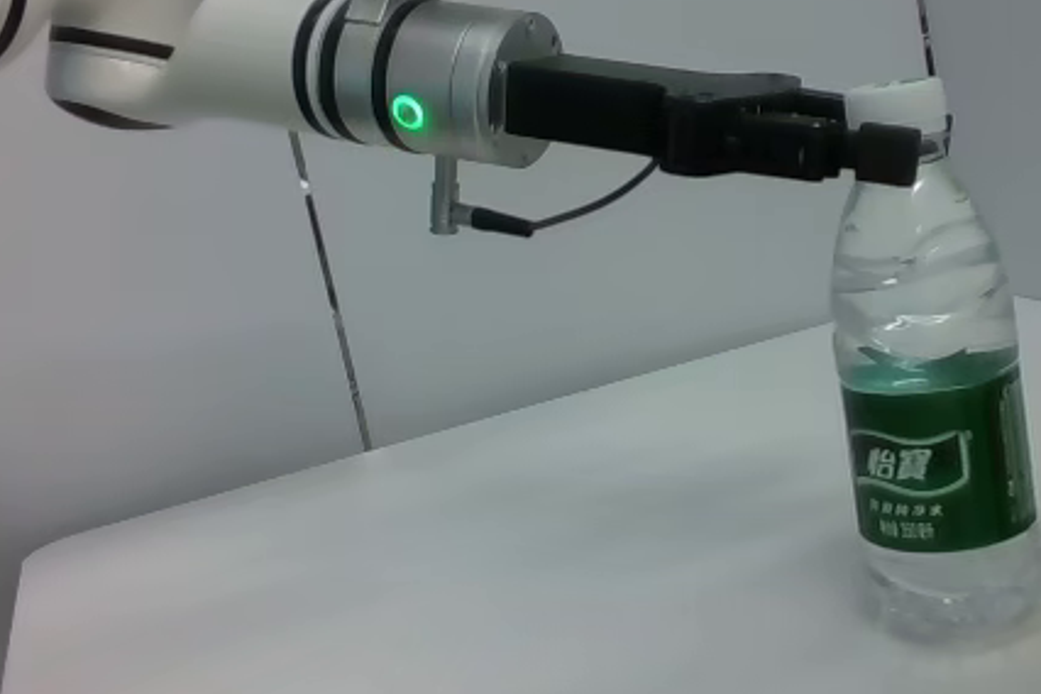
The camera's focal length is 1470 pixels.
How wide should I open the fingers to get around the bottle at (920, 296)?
Around 5.8 cm.

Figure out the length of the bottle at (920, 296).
Around 18.3 cm.

